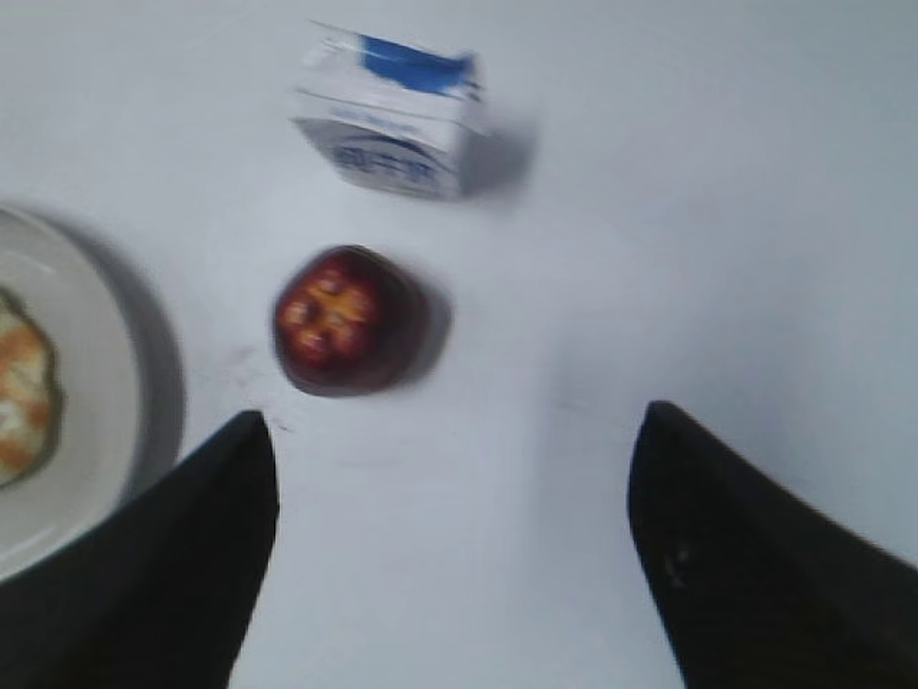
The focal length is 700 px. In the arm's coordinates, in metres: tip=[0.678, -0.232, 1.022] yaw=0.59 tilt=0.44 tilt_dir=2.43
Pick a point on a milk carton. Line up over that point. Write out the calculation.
Milk carton: pixel (390, 109)
Where the gripper would land: (502, 368)
Error right in the picture ≈ -0.038 m
Error up in the picture ≈ 0.101 m
Picture right, in the arm's axes = (cos(yaw), sin(yaw)) = (cos(0.59), sin(0.59)) = (0.831, 0.556)
Picture up, in the arm's axes = (-sin(yaw), cos(yaw)) = (-0.556, 0.831)
Move = error right * picture right + error up * picture up = -0.038 * (0.831, 0.556) + 0.101 * (-0.556, 0.831) = (-0.088, 0.063) m
Goal = tip + move = (0.678, -0.232) + (-0.088, 0.063) = (0.590, -0.169) m
Length of the move = sqrt((-0.088)^2 + 0.063^2) = 0.108 m
Lined up to begin with (within 0.02 m)? 0.108 >= 0.02, so no
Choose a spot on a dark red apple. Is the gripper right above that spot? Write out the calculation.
Dark red apple: pixel (346, 319)
Where the gripper would land: (502, 368)
Error right in the picture ≈ -0.058 m
Error up in the picture ≈ 0.025 m
Picture right, in the arm's axes = (cos(yaw), sin(yaw)) = (cos(0.59), sin(0.59)) = (0.831, 0.556)
Picture up, in the arm's axes = (-sin(yaw), cos(yaw)) = (-0.556, 0.831)
Move = error right * picture right + error up * picture up = -0.058 * (0.831, 0.556) + 0.025 * (-0.556, 0.831) = (-0.062, -0.011) m
Goal = tip + move = (0.678, -0.232) + (-0.062, -0.011) = (0.616, -0.243) m
Length of the move = sqrt((-0.062)^2 + (-0.011)^2) = 0.063 m
Lined up (within 0.02 m)? 0.063 >= 0.02, so no
